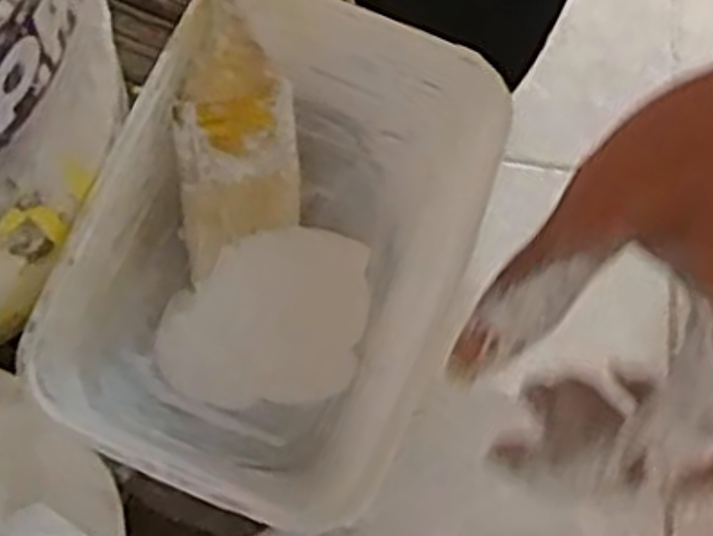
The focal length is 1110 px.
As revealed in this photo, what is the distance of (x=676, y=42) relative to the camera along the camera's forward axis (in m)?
0.958

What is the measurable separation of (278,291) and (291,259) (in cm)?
1.3

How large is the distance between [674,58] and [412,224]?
61.0 centimetres

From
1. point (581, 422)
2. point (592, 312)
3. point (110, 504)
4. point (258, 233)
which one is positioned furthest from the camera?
point (592, 312)

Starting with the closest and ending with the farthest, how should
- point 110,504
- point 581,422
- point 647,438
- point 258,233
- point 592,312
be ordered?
1. point 647,438
2. point 581,422
3. point 110,504
4. point 258,233
5. point 592,312

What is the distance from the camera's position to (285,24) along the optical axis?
391mm

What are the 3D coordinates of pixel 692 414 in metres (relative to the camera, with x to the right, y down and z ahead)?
(0.078, 0.034, 0.264)

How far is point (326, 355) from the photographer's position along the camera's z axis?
40.4 cm

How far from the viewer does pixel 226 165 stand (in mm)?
386

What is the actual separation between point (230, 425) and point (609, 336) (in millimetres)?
547

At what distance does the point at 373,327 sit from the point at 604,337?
503mm

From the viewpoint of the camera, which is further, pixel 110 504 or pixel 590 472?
pixel 110 504

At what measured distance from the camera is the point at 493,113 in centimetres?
38.9

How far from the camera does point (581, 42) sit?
96.9 cm

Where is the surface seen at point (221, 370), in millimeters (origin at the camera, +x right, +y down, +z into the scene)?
(-48, 36, 394)

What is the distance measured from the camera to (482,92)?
1.274 ft

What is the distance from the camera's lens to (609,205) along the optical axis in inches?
10.89

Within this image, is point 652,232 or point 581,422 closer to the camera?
point 652,232

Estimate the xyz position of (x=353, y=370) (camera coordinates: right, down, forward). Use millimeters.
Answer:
(-1, 37, 405)

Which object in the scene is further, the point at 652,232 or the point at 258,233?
the point at 258,233

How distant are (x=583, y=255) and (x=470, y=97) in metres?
0.131

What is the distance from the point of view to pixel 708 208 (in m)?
0.264

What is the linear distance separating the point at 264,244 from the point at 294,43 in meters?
0.073
